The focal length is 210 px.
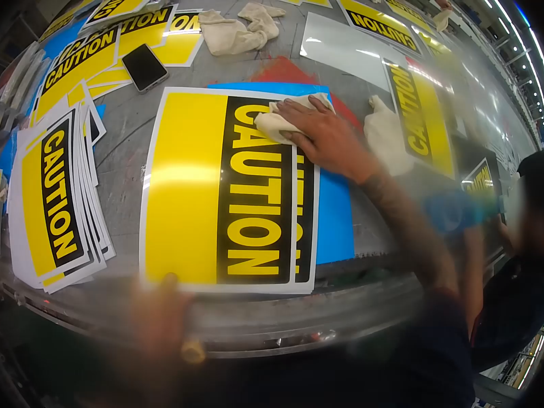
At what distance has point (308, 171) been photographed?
0.350 meters

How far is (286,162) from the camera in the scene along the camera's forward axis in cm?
34.5

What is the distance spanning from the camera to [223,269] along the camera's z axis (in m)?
0.305

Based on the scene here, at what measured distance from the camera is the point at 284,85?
0.368m

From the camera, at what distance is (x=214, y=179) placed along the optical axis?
0.317 m

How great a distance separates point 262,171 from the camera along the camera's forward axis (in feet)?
1.101

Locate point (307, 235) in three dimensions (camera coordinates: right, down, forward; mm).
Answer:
(59, 52, 338)

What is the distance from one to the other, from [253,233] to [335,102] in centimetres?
31.0

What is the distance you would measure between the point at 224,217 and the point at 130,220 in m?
0.173

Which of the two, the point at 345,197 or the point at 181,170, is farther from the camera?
the point at 345,197

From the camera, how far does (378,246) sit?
36.1cm

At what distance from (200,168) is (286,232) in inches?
6.74

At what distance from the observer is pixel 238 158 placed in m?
0.332

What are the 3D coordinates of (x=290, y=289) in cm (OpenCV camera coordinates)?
(3.0, 13.8, 32.0)

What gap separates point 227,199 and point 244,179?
0.040m

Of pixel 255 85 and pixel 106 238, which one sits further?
pixel 255 85

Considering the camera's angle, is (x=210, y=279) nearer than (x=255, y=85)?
Yes

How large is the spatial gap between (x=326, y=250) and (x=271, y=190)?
13.8 centimetres

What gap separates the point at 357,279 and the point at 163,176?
0.384m

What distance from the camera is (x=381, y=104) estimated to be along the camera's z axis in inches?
14.42

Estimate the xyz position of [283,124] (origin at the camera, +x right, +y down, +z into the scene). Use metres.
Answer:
(0.019, -0.128, 0.318)
